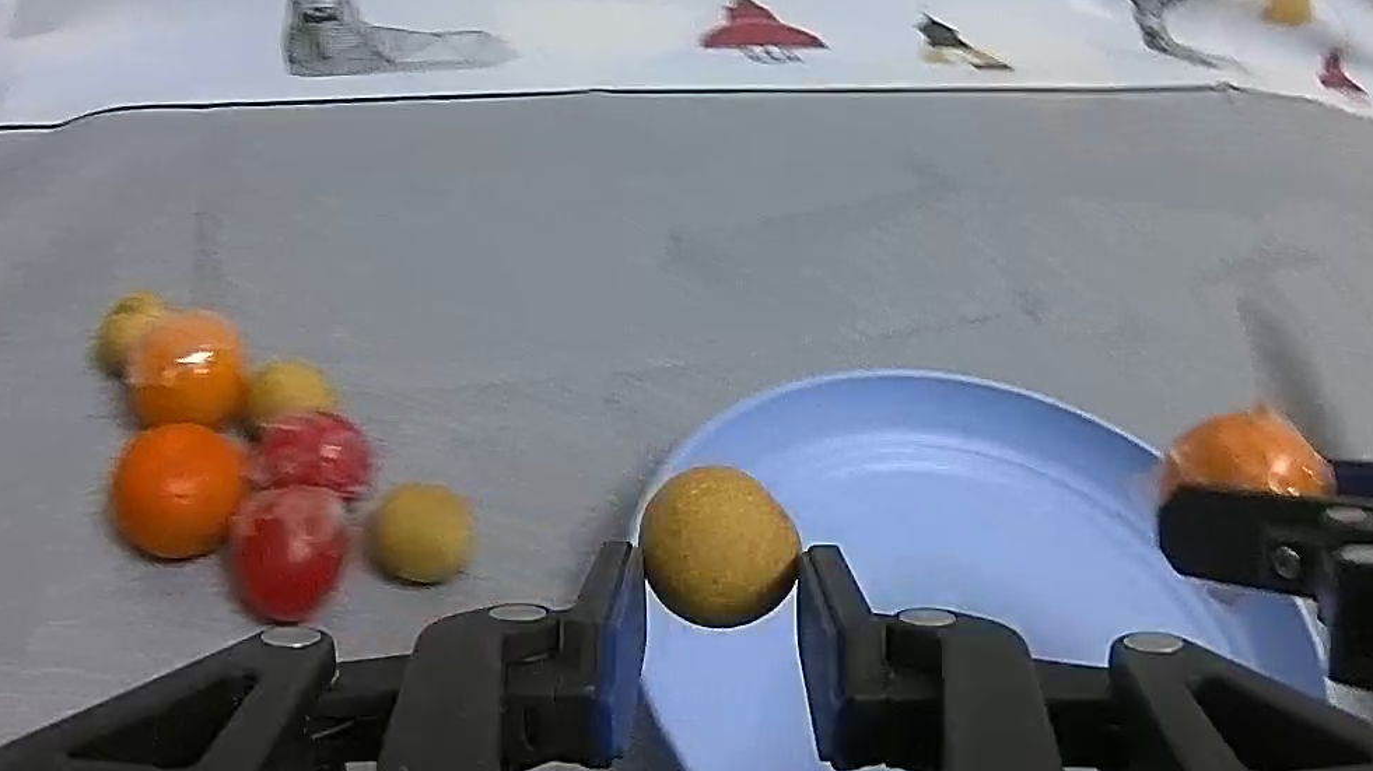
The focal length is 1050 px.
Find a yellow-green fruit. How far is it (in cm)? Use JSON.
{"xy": [722, 547], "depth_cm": 14.2}
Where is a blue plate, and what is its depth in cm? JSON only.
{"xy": [979, 497], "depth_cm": 32.3}
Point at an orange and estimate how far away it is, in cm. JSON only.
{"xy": [178, 484], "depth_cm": 24.0}
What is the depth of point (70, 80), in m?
0.443
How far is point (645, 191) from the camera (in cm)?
45.3
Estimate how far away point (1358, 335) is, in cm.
46.4
